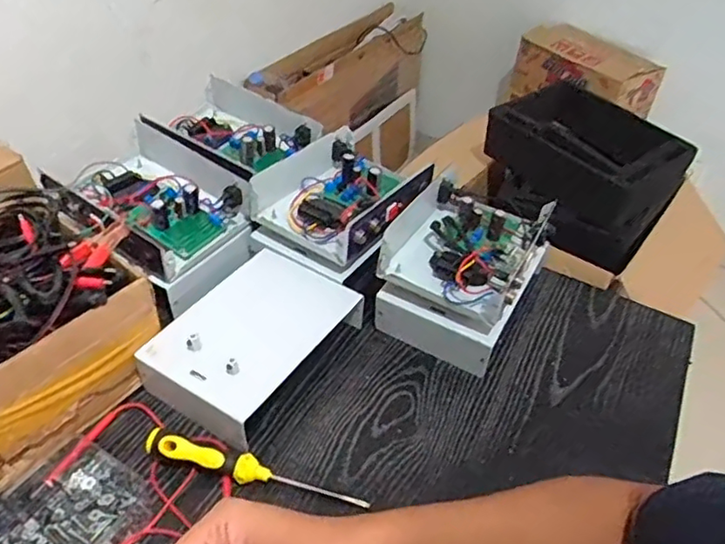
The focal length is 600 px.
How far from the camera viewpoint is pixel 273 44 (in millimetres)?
1717

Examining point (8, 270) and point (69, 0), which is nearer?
point (8, 270)

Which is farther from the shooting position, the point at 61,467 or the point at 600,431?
the point at 600,431

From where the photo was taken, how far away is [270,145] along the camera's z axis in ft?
2.78

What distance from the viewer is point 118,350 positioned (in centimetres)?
59.6

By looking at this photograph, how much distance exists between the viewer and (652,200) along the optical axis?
882mm

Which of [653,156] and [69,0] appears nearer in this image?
[653,156]

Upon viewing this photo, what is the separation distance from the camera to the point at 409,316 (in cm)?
68.1

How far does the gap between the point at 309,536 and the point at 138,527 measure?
0.763 ft

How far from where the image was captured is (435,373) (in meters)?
0.69

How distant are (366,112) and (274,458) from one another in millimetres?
1606

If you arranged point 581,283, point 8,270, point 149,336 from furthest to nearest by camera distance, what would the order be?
point 581,283 → point 149,336 → point 8,270

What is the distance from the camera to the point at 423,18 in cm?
207.0

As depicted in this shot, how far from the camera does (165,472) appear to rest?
23.13 inches

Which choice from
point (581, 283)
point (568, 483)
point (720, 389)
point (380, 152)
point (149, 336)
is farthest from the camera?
point (380, 152)

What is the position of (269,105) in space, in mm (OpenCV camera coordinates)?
(-135, -243, 883)

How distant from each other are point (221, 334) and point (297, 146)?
334 millimetres

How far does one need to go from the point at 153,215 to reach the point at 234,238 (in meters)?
0.10

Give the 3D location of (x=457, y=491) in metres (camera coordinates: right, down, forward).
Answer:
(0.092, 0.213, 0.581)

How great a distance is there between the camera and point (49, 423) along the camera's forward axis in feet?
1.86

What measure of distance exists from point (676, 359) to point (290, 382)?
0.48m

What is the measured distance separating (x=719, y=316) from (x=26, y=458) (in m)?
1.96

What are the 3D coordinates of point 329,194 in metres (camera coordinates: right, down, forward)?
(-0.042, -0.100, 0.784)
